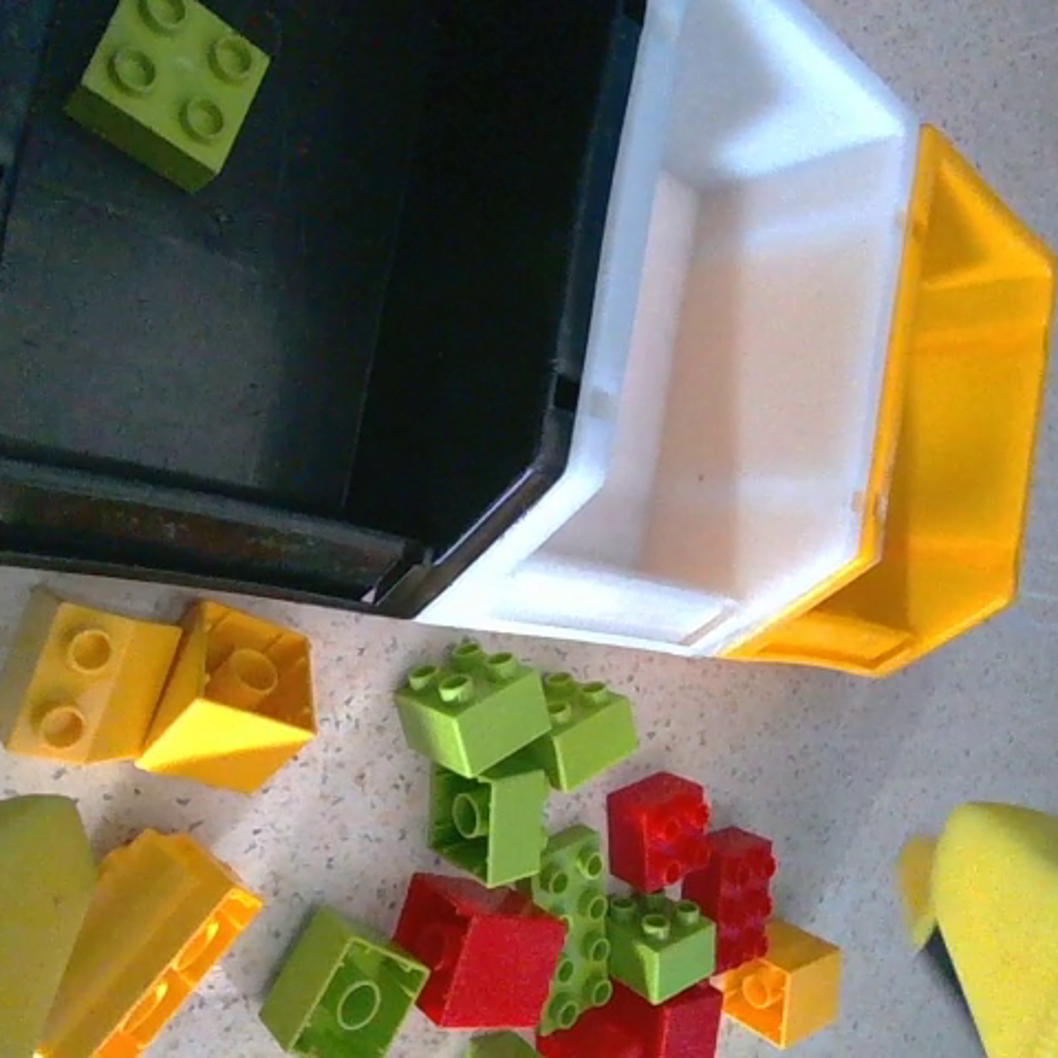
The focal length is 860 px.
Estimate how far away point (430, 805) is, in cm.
26.4
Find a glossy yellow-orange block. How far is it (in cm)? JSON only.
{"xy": [170, 909], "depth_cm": 18.6}
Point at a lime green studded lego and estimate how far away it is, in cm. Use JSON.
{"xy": [170, 82], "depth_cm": 18.4}
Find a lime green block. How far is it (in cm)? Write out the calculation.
Position in the image: (660, 935)
Edges: (662, 895), (662, 1001)
Size in the image = 1001 − 895 = 106 px
Real size ≈ 3.6 cm
Depth = focal length × real size ÷ size in the image = 860 × 3.6 ÷ 106 = 29.2 cm
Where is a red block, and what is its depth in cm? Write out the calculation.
Position in the image: (488, 946)
Edges: (396, 940), (551, 974)
Size in the image = √((551 − 396)² + (974 − 940)²) = 159 px
Real size ≈ 4.8 cm
Depth = focal length × real size ÷ size in the image = 860 × 4.8 ÷ 159 = 26.0 cm
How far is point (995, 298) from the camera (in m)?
0.341
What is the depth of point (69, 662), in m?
0.169
